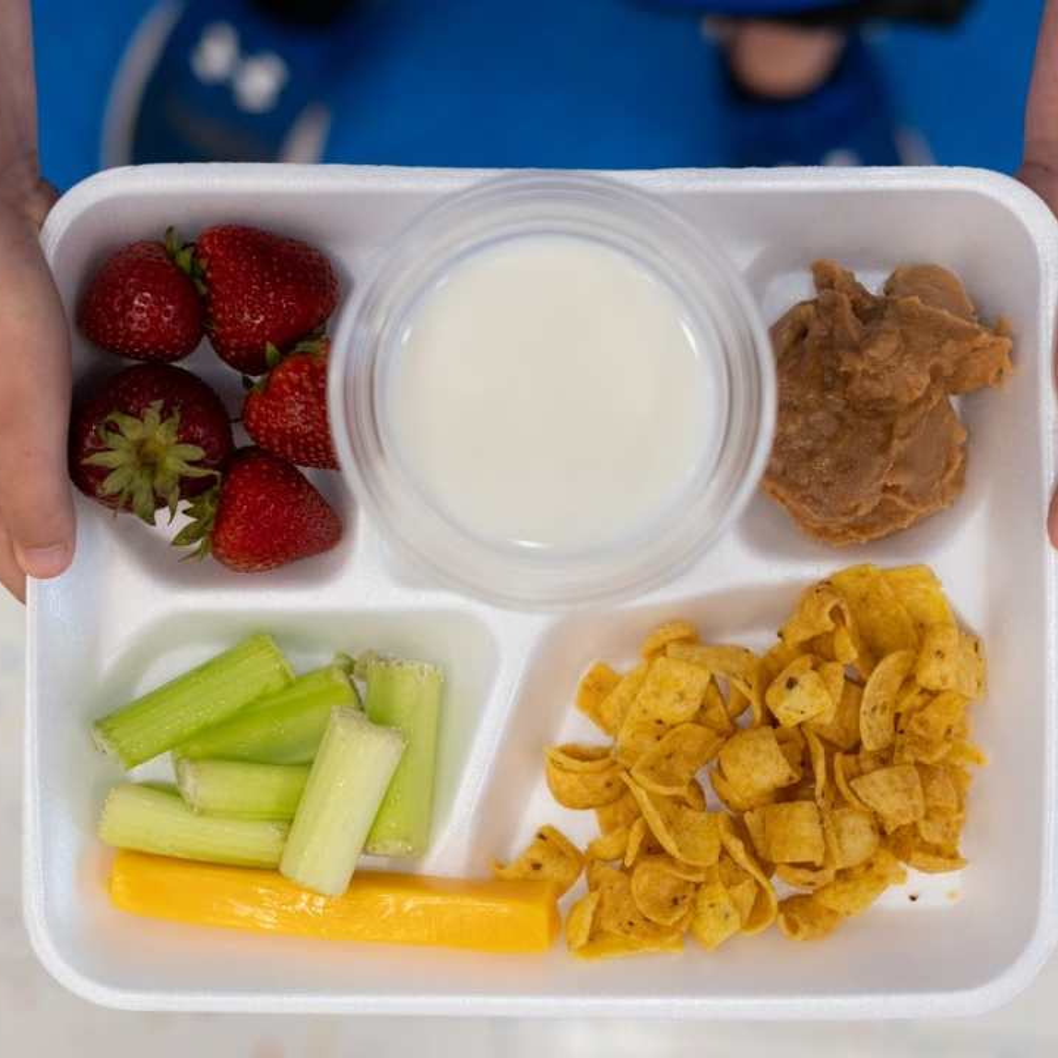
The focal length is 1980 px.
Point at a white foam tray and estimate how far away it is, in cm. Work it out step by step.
Pixel: (544, 654)
Endpoints: (33, 729), (1055, 556)
Apparent size = √((1055 − 33)² + (729 − 556)²) = 1037 px
Real size ≈ 26.3 cm
Depth = focal length × real size / apparent size = 1980 × 26.3 / 1037 = 50.2 cm
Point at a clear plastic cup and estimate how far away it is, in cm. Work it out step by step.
Pixel: (538, 382)
Endpoints: (335, 353), (772, 432)
Apparent size = √((772 − 335)² + (432 − 353)²) = 444 px
Real size ≈ 10.3 cm
Depth = focal length × real size / apparent size = 1980 × 10.3 / 444 = 45.9 cm
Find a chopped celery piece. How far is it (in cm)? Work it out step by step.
Pixel: (416, 767)
Endpoints: (404, 660), (404, 855)
Apparent size = 855 − 660 = 195 px
Real size ≈ 5.1 cm
Depth = focal length × real size / apparent size = 1980 × 5.1 / 195 = 51.8 cm
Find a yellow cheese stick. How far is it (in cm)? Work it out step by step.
Pixel: (343, 913)
Endpoints: (109, 888), (557, 922)
Apparent size = √((557 − 109)² + (922 − 888)²) = 449 px
Real size ≈ 11.4 cm
Depth = focal length × real size / apparent size = 1980 × 11.4 / 449 = 50.3 cm
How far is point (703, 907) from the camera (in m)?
0.497
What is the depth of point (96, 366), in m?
0.500
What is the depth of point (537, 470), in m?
0.457
